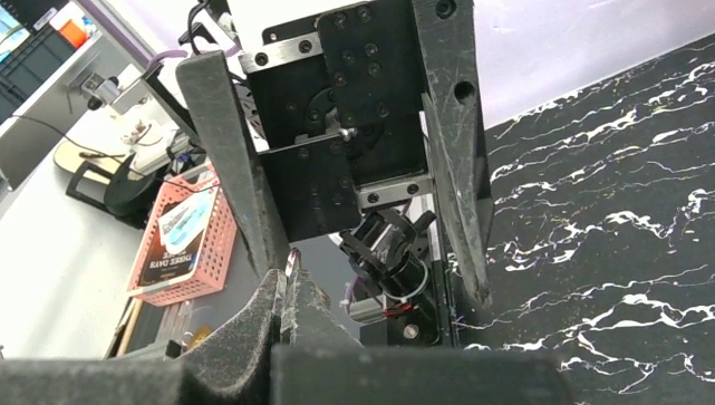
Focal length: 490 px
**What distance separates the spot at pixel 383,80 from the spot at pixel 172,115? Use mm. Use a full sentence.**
The distance from the spot at pixel 383,80 to the spot at pixel 172,115 is 441 millimeters.

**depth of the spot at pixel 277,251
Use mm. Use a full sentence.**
The camera is separated from the spot at pixel 277,251 by 187 millimeters.

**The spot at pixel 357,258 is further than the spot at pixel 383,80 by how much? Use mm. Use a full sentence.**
Depth-wise, the spot at pixel 357,258 exceeds the spot at pixel 383,80 by 362 millimeters.

